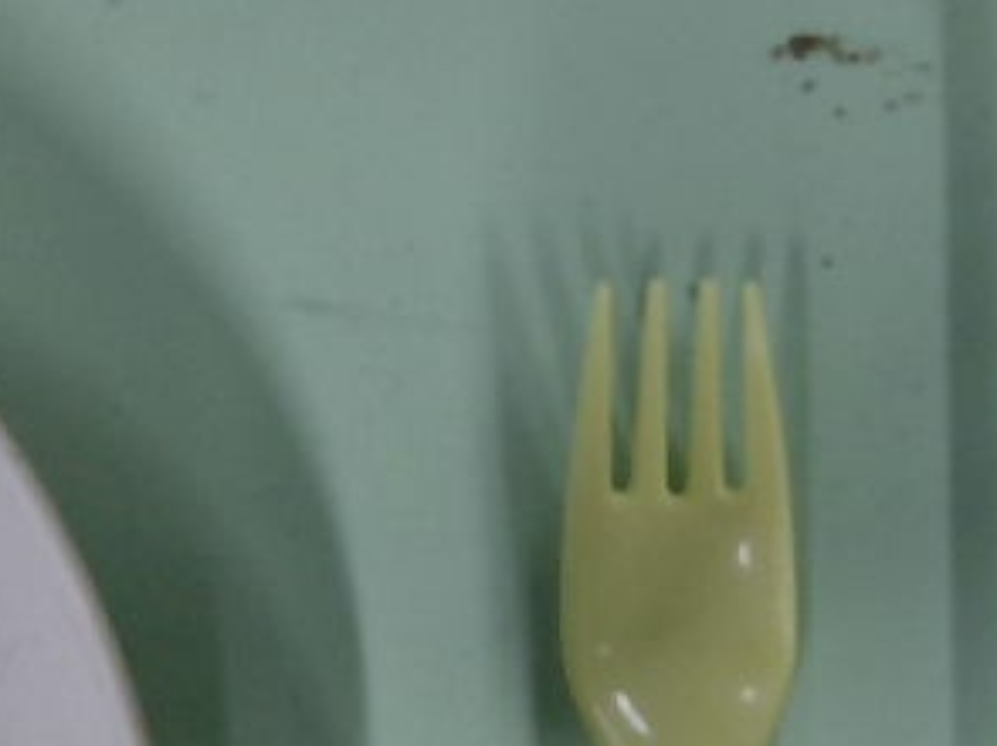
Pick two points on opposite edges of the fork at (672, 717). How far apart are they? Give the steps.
True span ≈ 2.2 cm
Edges: (581, 717), (781, 717)
Apparent span = 781 - 581 = 200 px
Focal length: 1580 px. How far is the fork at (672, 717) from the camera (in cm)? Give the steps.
Distance from the camera = focal length * true span / apparent span = 1580 * 2.2 / 200 = 17.4 cm
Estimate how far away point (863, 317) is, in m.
0.172
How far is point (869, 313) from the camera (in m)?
0.172
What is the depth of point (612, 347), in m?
0.171
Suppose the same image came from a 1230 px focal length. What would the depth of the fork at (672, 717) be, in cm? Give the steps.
Distance from the camera = focal length * true span / apparent span = 1230 * 2.2 / 200 = 13.5 cm
